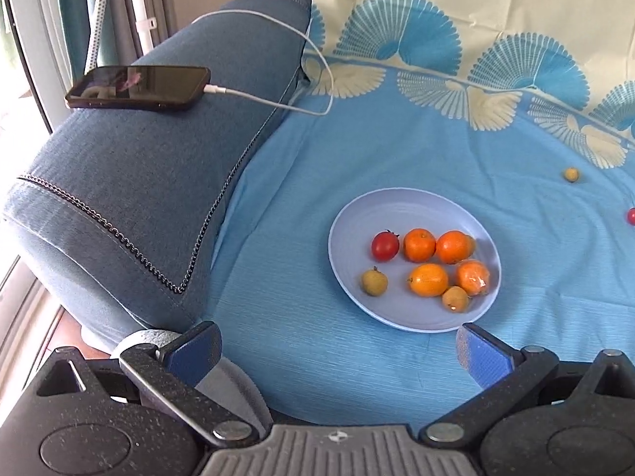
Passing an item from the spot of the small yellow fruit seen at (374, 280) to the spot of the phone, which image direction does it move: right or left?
left

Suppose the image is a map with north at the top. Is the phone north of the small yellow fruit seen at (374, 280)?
yes

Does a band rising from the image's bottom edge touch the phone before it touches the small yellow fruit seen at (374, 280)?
no

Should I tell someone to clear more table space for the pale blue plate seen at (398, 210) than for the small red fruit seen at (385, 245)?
yes

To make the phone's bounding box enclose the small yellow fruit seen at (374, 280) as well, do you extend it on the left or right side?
right

